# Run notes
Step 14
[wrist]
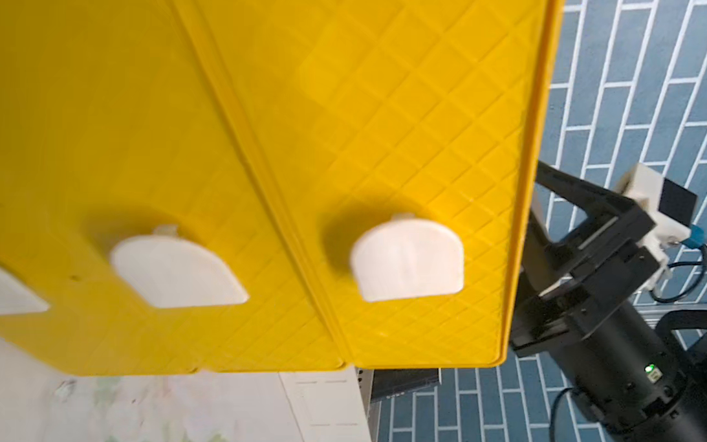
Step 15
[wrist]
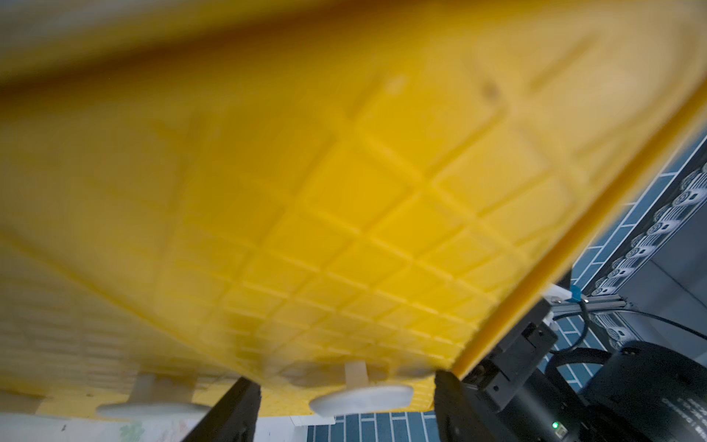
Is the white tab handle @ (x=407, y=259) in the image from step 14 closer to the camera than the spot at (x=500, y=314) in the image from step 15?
Nope.
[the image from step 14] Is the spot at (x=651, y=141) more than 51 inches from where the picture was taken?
Nope.
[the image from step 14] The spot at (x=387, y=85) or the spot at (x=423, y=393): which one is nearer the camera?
The spot at (x=387, y=85).
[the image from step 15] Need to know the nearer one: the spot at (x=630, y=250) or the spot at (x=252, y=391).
The spot at (x=252, y=391).
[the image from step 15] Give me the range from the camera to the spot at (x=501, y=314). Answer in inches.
2.8 inches.
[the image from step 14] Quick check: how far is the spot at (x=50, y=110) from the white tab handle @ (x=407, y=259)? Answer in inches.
3.7 inches.
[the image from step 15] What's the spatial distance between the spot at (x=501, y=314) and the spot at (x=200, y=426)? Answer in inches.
3.5 inches.
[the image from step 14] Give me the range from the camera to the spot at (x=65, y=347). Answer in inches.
8.8 inches.
